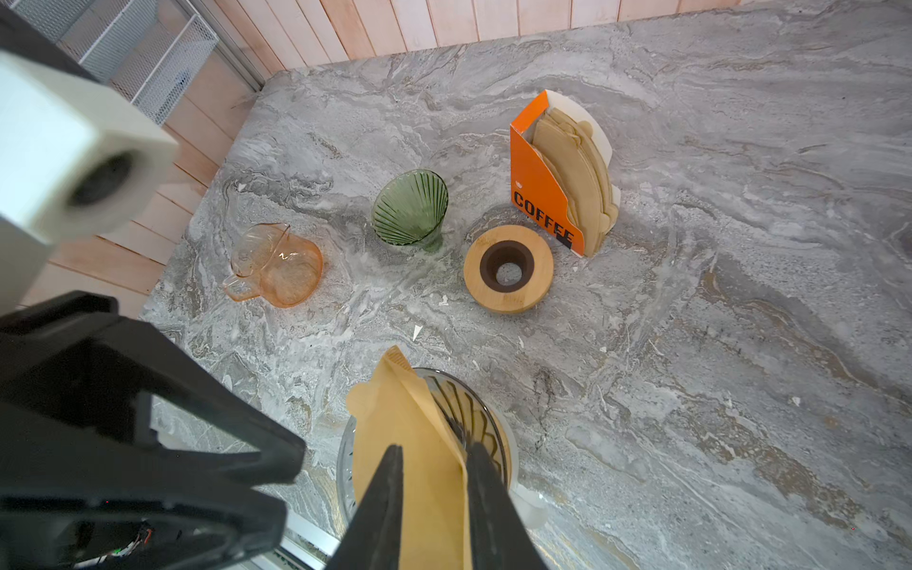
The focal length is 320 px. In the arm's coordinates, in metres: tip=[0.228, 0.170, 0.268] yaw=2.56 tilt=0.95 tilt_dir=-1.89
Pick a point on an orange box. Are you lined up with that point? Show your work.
Orange box: at (539, 198)
Spot straight below the gripper: (430, 461)
Gap right in the image ≈ 0.053 m
Gap up in the image ≈ 0.227 m
Image right, in the arm's axes = (cos(yaw), sin(yaw)) = (cos(2.56), sin(2.56)) = (-0.836, 0.549)
Image up, in the arm's axes = (-sin(yaw), cos(yaw)) = (-0.549, -0.836)
Move = gap right * image right + gap up * image up = 0.053 * (-0.836, 0.549) + 0.227 * (-0.549, -0.836) = (-0.169, -0.161) m
Target = tip + move = (0.228, 0.170) + (-0.169, -0.161) = (0.059, 0.009) m
Length of the move = sqrt((-0.169)^2 + (-0.161)^2) = 0.233 m
Lined up (within 0.02 m)? 0.233 >= 0.02, so no
